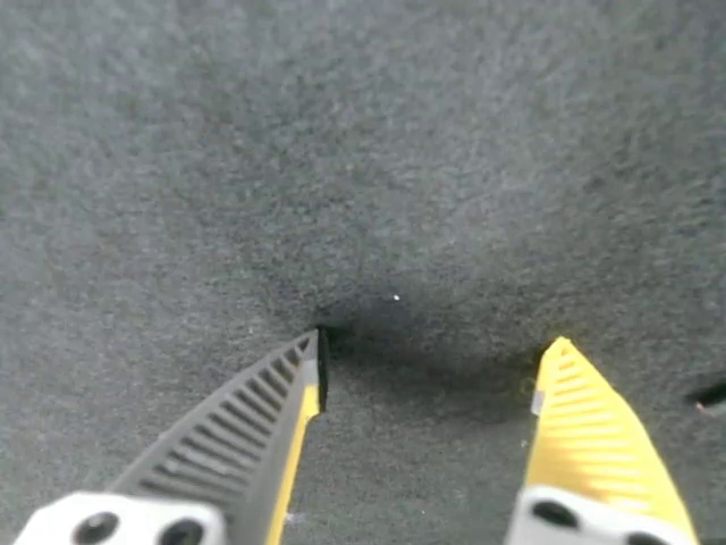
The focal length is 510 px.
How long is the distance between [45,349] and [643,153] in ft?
0.800

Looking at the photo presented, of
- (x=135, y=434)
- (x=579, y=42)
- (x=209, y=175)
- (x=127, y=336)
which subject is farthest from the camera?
(x=135, y=434)

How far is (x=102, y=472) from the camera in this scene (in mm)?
295

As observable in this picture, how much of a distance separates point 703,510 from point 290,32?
0.967 ft

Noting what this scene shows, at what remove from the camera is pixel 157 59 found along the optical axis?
14.6cm

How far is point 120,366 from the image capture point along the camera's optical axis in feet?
0.764

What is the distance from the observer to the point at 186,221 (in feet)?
0.589

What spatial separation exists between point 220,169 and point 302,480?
0.185 meters

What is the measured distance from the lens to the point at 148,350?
0.224 meters

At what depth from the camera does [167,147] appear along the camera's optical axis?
163 millimetres

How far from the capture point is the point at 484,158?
0.154 metres

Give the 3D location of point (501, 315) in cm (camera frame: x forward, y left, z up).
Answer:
(19.1, -5.6, -1.8)

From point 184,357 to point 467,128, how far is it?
152mm

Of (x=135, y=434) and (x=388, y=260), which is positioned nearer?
(x=388, y=260)

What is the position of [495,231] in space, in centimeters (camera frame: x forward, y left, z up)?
(16.9, -4.7, 1.2)

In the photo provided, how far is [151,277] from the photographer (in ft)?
0.648

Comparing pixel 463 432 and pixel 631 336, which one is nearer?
pixel 631 336

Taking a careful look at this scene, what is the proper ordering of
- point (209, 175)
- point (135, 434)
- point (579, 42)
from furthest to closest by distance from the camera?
point (135, 434) > point (209, 175) > point (579, 42)

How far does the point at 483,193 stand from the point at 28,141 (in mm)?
146

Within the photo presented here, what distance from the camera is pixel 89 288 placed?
0.204 metres

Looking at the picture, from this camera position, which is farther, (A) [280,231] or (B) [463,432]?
(B) [463,432]

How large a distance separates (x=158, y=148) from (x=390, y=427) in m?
0.158

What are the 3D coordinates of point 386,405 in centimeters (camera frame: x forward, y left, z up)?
(23.1, -1.6, -6.2)
